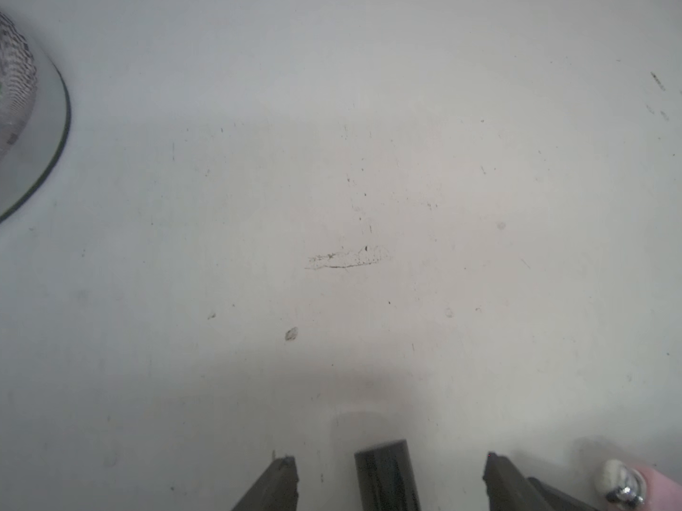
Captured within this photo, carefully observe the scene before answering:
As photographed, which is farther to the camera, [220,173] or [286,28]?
[286,28]

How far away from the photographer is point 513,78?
0.789 ft

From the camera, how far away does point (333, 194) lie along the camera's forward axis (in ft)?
0.585

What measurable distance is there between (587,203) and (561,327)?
0.089m

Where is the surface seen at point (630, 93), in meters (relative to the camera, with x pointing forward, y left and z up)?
(0.251, -0.242, 0.128)

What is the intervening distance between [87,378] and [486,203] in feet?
0.674

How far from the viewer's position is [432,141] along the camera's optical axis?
0.666ft

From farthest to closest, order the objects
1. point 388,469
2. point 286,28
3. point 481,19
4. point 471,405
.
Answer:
point 481,19
point 286,28
point 471,405
point 388,469

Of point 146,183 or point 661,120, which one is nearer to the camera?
point 146,183

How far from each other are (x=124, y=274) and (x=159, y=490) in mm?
83

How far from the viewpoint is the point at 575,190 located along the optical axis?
196 millimetres

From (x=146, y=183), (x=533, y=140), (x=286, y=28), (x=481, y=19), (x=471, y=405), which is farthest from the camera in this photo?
(x=481, y=19)

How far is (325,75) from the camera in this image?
22.0 centimetres

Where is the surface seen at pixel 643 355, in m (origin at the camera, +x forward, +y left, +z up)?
(0.149, -0.162, -0.050)

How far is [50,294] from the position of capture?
0.477 feet

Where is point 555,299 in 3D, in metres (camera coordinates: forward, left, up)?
(0.160, -0.117, -0.022)

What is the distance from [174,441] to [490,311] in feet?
0.487

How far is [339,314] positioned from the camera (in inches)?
5.85

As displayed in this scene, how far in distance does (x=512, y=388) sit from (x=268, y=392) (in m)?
0.111

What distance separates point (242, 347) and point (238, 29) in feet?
0.650

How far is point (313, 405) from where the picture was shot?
0.131m

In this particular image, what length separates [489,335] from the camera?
0.487 ft
